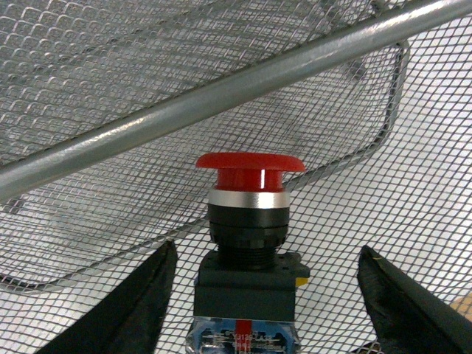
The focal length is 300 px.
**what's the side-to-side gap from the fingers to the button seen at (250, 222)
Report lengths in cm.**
Left: 0.4 centimeters

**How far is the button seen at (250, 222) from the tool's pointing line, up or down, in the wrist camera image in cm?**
Up: 0.9 centimeters

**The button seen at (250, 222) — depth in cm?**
9.7 centimeters

